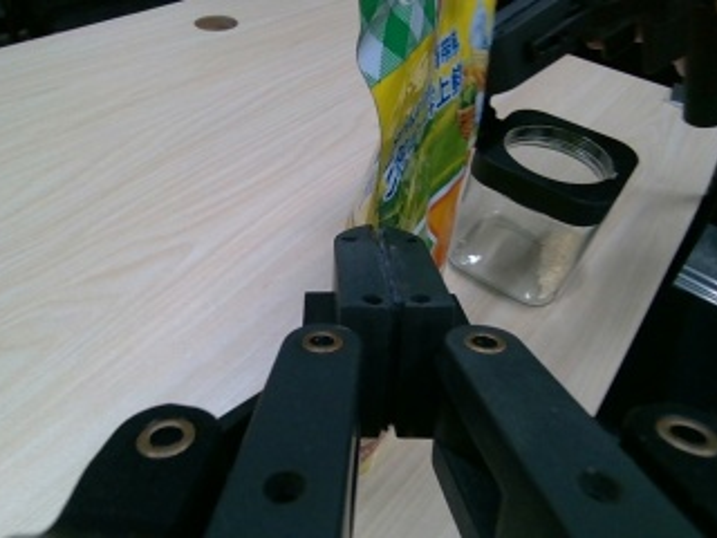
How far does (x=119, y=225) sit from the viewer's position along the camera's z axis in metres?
0.308

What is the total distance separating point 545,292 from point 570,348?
1.32 inches

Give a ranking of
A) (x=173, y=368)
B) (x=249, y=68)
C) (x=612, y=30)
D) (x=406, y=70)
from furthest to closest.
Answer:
(x=249, y=68) > (x=173, y=368) > (x=612, y=30) > (x=406, y=70)

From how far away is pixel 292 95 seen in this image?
44.9cm

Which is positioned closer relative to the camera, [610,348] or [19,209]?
[610,348]

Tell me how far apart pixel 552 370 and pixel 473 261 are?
0.075m

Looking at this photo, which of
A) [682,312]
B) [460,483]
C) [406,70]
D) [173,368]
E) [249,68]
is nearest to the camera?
[460,483]

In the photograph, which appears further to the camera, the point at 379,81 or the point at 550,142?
the point at 550,142

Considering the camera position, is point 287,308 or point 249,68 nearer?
point 287,308

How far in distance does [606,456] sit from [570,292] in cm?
27.1

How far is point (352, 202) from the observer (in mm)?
346

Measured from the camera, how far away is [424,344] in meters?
0.087

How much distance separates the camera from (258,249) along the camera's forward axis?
12.01 inches

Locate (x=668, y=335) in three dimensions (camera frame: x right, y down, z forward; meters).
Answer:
(0.252, 0.054, 0.402)

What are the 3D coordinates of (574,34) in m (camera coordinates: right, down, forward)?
(0.081, -0.088, 0.184)

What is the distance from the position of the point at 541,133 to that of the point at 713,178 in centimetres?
23.9

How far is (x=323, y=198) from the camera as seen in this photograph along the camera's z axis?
13.64 inches

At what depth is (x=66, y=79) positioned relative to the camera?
435 mm

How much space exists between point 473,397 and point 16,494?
0.215 m

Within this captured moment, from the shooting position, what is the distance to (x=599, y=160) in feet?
0.890

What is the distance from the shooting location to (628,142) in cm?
44.2

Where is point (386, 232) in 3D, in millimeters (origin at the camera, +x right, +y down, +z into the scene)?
(7, -10, 127)

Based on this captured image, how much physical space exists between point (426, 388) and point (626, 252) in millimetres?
304
